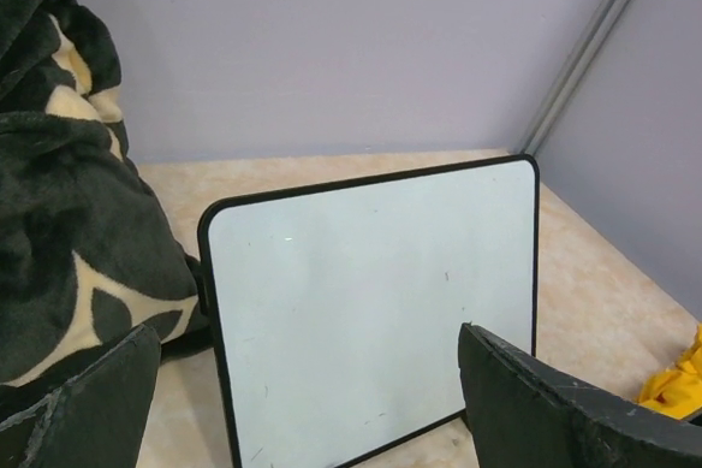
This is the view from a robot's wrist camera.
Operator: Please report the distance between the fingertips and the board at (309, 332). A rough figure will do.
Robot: About 20 centimeters
